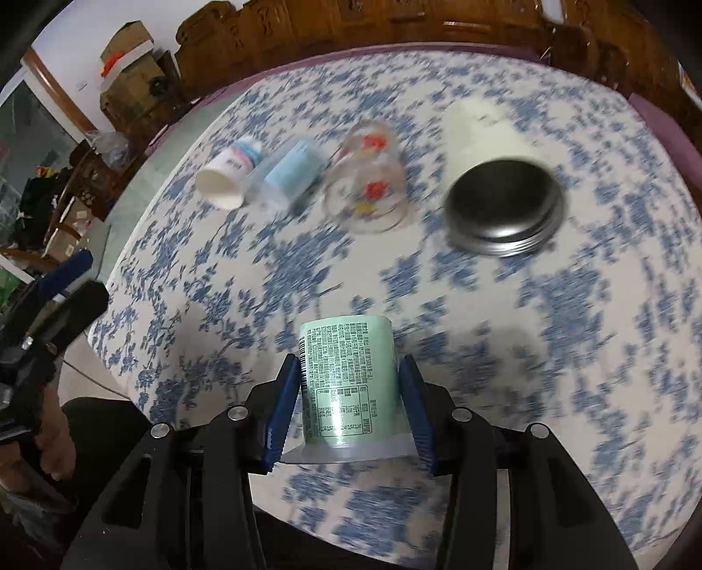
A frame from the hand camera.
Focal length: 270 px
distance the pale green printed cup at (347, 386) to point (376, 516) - 12.0 centimetres.
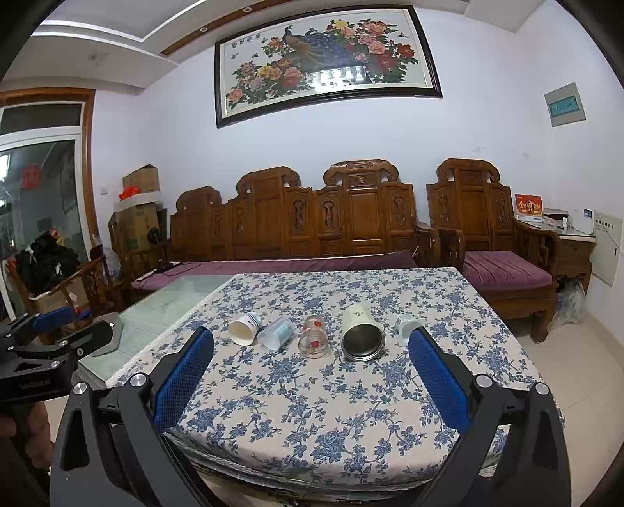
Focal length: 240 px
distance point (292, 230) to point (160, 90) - 227.7 centimetres.
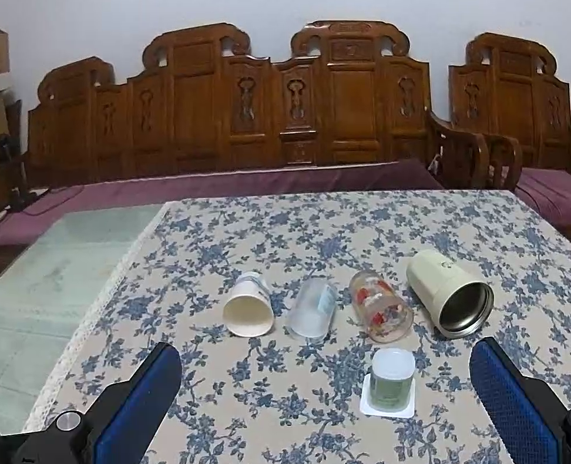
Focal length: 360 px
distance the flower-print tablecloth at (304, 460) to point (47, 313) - 54.1 centimetres.
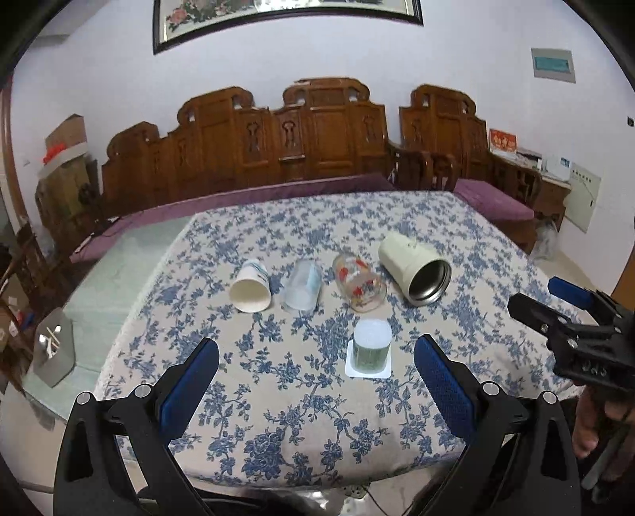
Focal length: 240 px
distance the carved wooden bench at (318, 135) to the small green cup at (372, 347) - 138.1 centimetres.
